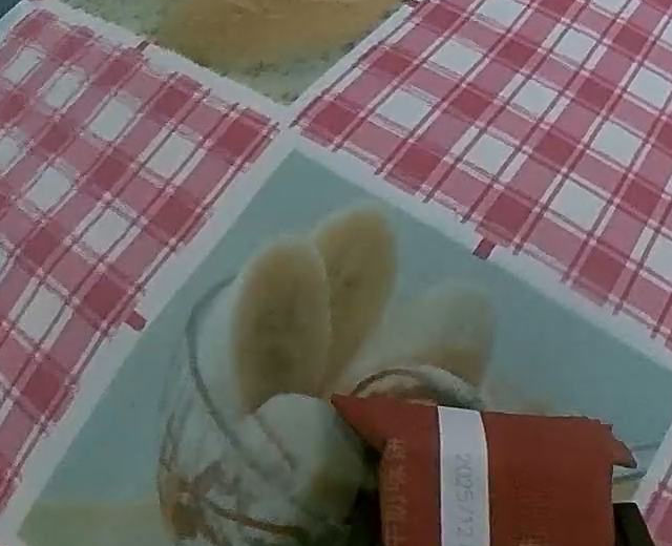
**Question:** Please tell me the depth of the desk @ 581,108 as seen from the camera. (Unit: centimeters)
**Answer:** By my estimate, the desk @ 581,108 is 16.7 centimeters from the camera.

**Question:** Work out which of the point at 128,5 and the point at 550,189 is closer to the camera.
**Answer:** Weighing the point at 128,5 against the point at 550,189 for camera distance, the nearer is the point at 550,189.

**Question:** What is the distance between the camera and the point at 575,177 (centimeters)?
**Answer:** From the lens, the point at 575,177 is about 15.7 centimeters away.

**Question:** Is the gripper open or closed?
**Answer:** It can't be told, because too little of the gripper is in view.

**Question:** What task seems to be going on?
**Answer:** Handling a packaged item over a table

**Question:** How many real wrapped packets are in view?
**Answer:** One

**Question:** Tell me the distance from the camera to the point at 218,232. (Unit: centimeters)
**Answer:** The camera is separated from the point at 218,232 by 15.7 centimeters.

